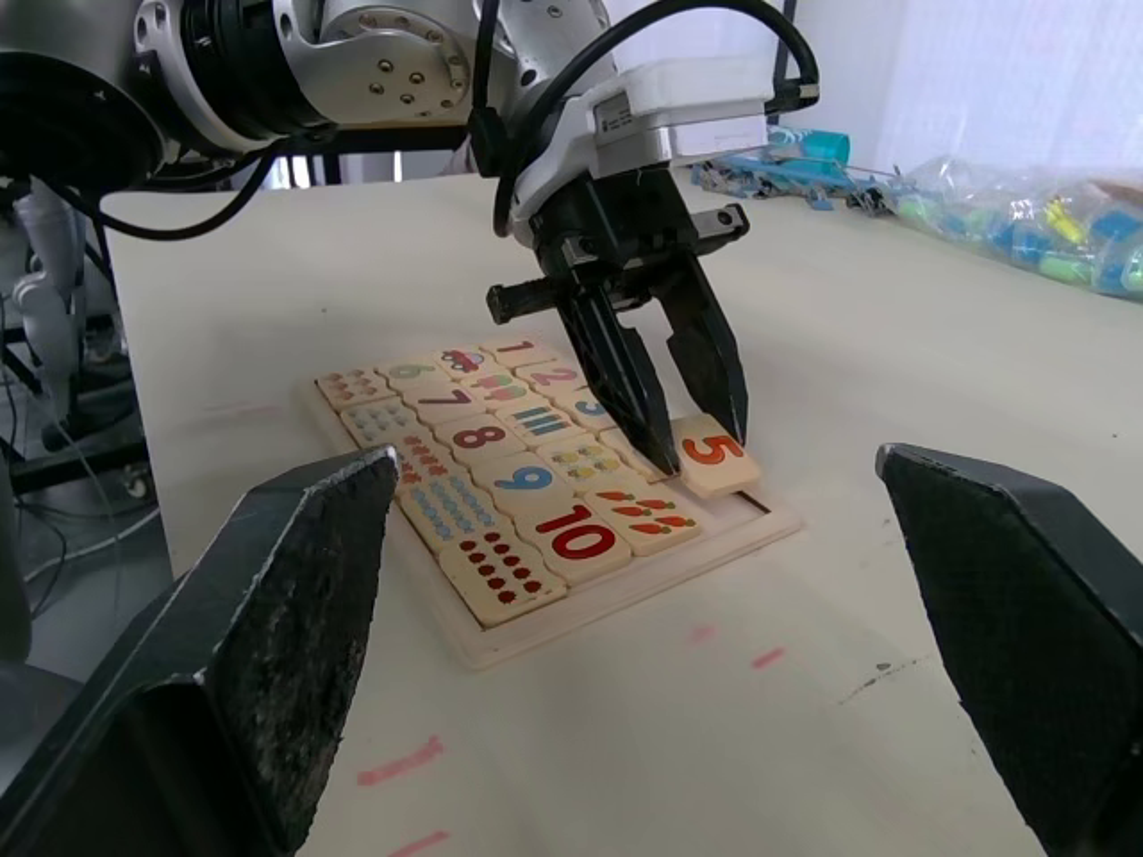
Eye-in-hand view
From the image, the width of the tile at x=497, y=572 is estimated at 0.028m.
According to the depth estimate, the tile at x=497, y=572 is 0.214m from the camera.
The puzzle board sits 0.230m from the camera.
